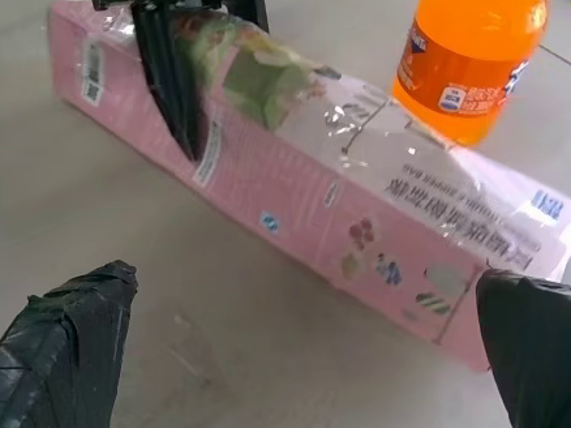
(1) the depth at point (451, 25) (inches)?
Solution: around 9.9 inches
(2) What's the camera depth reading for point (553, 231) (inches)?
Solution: around 8.0 inches
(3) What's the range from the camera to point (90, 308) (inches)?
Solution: around 3.1 inches
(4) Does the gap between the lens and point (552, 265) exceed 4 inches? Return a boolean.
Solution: true
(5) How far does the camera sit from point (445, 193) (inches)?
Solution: around 8.1 inches
